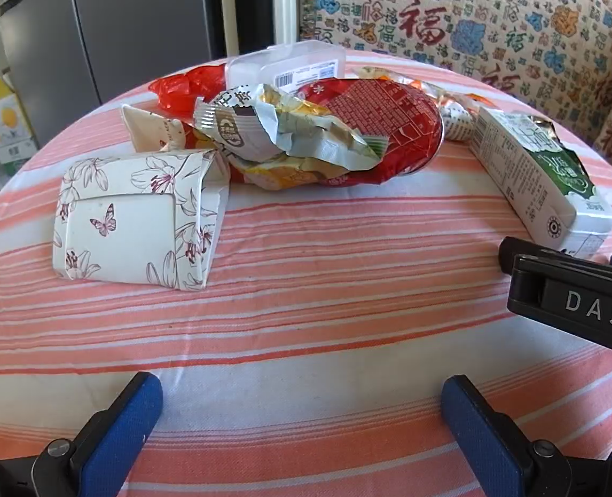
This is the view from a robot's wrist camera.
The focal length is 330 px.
Work out how far point (404, 494) is from the camera's viewpoint.

8.1 centimeters

I want to know how far point (132, 129) is from the camera.

15.9 centimeters

How far apart, point to point, are point (132, 129) and point (279, 340)?

13.9 centimeters

